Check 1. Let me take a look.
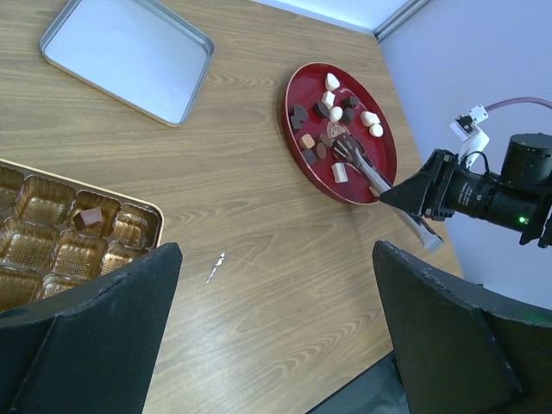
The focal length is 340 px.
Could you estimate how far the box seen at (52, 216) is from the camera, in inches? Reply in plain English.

13.4 inches or so.

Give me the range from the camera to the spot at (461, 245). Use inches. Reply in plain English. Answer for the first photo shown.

It's about 33.8 inches away.

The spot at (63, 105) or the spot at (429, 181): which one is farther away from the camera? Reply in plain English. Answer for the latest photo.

That's the spot at (429, 181).

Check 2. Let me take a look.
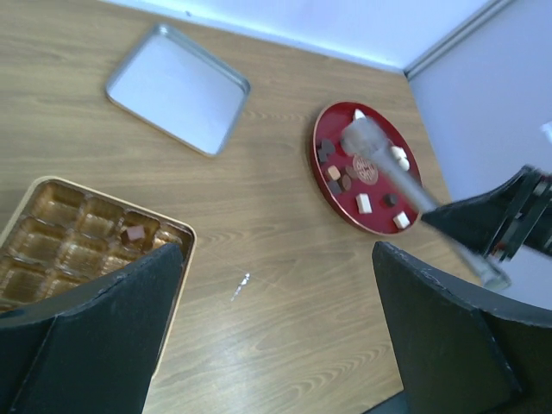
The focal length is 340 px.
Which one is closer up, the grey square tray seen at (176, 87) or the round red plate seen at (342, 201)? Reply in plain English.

The grey square tray is in front.

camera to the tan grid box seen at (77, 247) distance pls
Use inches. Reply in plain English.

Approximately 15.0 inches.

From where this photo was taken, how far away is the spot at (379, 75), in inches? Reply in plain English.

The spot at (379, 75) sits about 34.3 inches away.

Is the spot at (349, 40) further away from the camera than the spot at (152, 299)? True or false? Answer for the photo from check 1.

True

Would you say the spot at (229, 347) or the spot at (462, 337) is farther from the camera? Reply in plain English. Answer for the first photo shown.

The spot at (229, 347) lies farther out.

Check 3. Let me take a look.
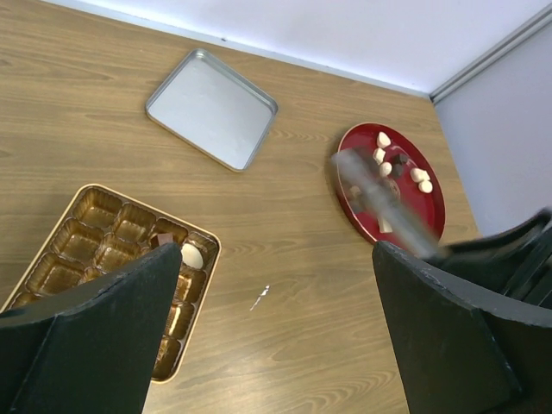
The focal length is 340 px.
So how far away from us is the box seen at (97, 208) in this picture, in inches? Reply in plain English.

Roughly 16.6 inches.

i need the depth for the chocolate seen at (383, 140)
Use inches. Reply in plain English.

29.1 inches, roughly.

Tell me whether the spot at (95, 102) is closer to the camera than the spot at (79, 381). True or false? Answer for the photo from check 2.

False

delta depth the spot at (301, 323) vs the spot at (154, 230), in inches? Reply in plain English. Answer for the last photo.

Roughly 3.5 inches farther from the camera.

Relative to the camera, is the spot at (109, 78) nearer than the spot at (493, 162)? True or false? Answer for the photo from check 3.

True

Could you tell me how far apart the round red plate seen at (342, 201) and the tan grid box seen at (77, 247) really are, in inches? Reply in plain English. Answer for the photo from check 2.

About 17.2 inches.

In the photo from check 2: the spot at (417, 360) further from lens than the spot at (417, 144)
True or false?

False

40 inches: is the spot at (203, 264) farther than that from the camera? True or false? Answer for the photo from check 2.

False

